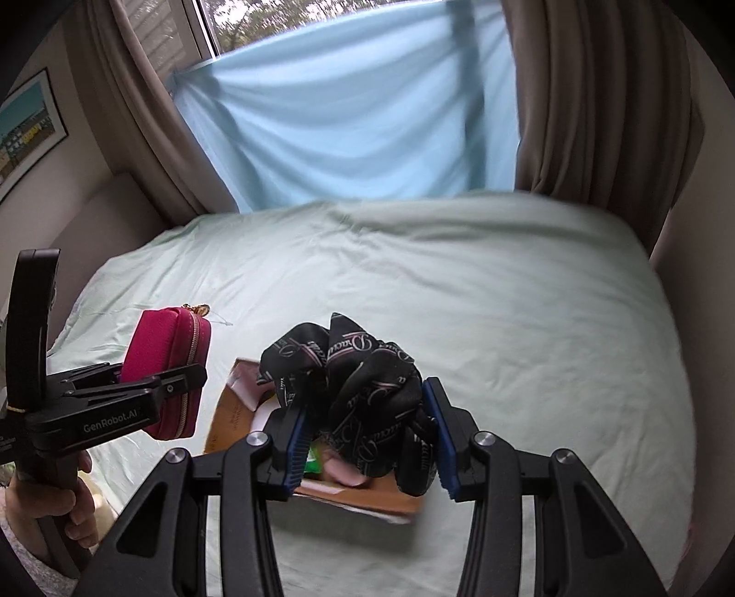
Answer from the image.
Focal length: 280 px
Looking at this photo, what's the depth of the box at (230, 418)?
[A] 7.3 inches
[B] 15.3 inches
-> B
Looking at this photo, what's the depth of the scarf at (354, 395)?
[A] 3.6 inches
[B] 2.2 inches
[C] 1.4 inches
-> A
Looking at this photo, what's the depth of the point at (370, 298)?
[A] 11.2 inches
[B] 44.0 inches
[C] 22.2 inches
[D] 87.2 inches
-> C
Looking at this photo, what's the depth of the point at (470, 276)?
[A] 14.6 inches
[B] 21.3 inches
-> B
Looking at this photo, what's the depth of the point at (494, 250)?
[A] 34.0 inches
[B] 22.3 inches
[C] 14.6 inches
[D] 9.6 inches
-> B
Looking at this photo, what's the depth of the point at (489, 258)?
[A] 4.6 inches
[B] 10.0 inches
[C] 47.8 inches
[D] 21.9 inches
-> D
How far away does the point at (483, 257) sit from the point where this was shot?
[A] 14.4 inches
[B] 22.1 inches
[C] 9.4 inches
[D] 33.9 inches
-> B
